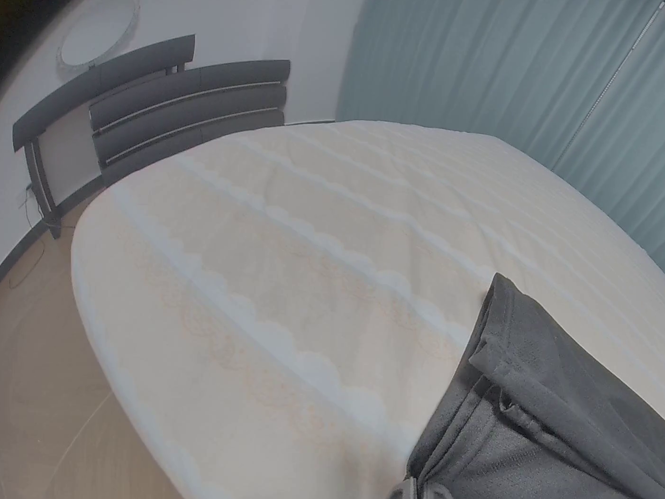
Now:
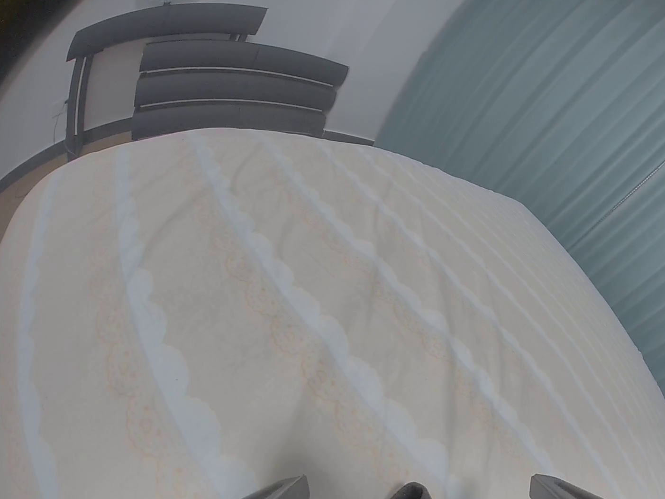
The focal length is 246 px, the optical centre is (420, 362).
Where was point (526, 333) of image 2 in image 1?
[526, 223]
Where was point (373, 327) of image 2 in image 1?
[428, 219]
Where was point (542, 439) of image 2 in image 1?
[557, 281]
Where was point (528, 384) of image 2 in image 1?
[536, 250]
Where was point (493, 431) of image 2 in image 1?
[520, 270]
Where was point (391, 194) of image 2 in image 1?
[396, 149]
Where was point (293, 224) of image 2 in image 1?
[349, 175]
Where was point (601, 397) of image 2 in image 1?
[602, 269]
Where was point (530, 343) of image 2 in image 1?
[531, 229]
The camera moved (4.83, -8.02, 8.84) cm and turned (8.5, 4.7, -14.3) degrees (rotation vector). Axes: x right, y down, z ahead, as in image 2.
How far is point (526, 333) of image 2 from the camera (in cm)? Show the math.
In image 1: (526, 223)
Lens distortion: too large to triangulate
Depth ≈ 26.1 cm
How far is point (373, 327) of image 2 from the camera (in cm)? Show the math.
In image 1: (428, 219)
Lens distortion: too large to triangulate
Depth ≈ 15.0 cm
